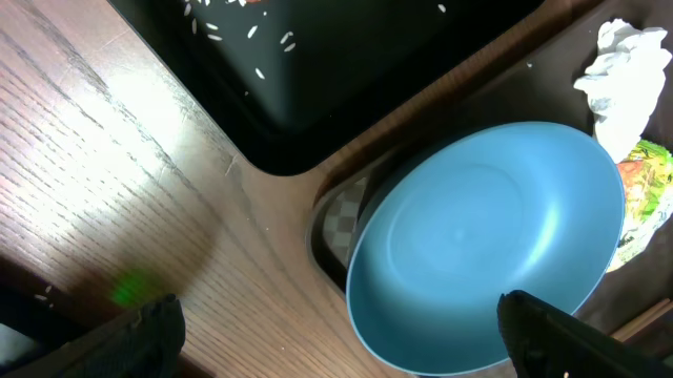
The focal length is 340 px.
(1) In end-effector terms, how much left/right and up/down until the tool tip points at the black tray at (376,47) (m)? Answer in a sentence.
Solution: Aiming the tool tip at the black tray at (376,47) without moving forward requires 0.02 m right and 0.06 m up.
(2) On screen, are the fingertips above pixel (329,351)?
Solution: Yes.
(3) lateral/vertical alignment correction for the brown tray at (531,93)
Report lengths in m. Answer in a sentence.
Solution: Lining the jaws up with the brown tray at (531,93) requires a translation of 0.13 m right and 0.03 m up.
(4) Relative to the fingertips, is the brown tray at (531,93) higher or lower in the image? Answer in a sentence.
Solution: The brown tray at (531,93) is higher in the image.
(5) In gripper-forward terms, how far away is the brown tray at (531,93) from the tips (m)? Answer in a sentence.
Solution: Counting only the direction the gripper points, the brown tray at (531,93) is ahead of the jaw tips by 0.17 m.
